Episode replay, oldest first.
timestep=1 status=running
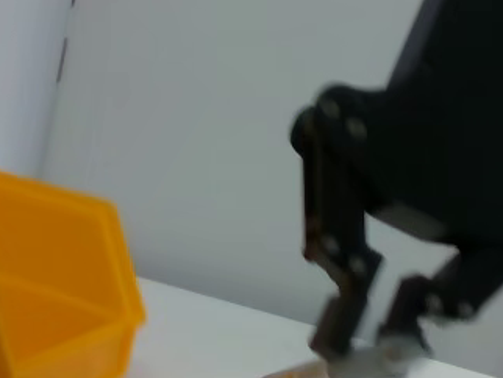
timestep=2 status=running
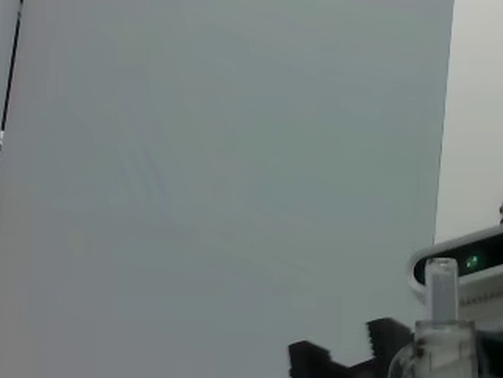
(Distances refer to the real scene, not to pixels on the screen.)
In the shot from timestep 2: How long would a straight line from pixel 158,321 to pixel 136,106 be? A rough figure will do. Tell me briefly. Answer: Straight-line distance, pixel 158,321 to pixel 136,106: 0.19 metres.
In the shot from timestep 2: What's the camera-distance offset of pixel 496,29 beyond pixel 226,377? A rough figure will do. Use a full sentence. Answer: The front-to-back separation from pixel 226,377 back to pixel 496,29 is 2.11 metres.
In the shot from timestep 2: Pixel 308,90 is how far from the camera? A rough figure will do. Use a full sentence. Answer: The range from the camera to pixel 308,90 is 0.84 metres.
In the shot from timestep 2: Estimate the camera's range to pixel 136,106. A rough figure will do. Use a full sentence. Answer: Looking through the camera, pixel 136,106 is about 0.86 metres away.
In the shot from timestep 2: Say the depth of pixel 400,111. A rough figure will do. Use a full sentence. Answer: The depth of pixel 400,111 is 0.83 metres.
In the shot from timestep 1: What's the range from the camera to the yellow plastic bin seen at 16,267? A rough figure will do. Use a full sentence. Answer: The camera depth at the yellow plastic bin seen at 16,267 is 0.57 metres.
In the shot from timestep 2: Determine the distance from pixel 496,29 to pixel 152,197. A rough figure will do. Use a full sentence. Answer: The distance of pixel 496,29 from pixel 152,197 is about 2.29 metres.
